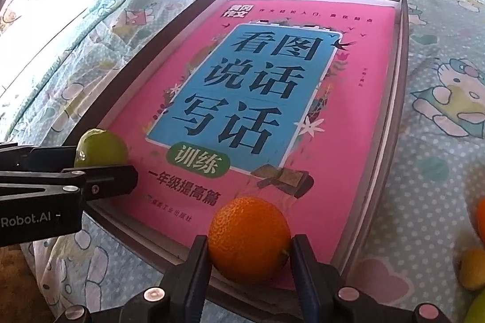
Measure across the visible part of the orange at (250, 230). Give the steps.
Actual size: about 3.7 cm
Opposite edges: (239, 283), (258, 198)
Apparent size = sqrt((258 - 239)^2 + (283 - 198)^2) = 87 px
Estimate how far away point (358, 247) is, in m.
0.11
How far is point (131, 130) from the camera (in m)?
0.21
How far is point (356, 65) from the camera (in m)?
0.20
